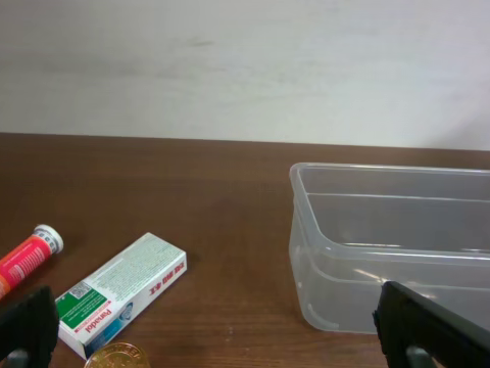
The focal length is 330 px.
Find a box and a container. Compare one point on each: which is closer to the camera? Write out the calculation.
Box: at (102, 303), depth ≈ 26.7 cm
Container: at (436, 229), depth ≈ 36.5 cm
Depths: 26.7 < 36.5
Closer to the camera: box
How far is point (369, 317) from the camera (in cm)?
26.7
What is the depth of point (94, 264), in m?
0.344
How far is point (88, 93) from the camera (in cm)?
59.9
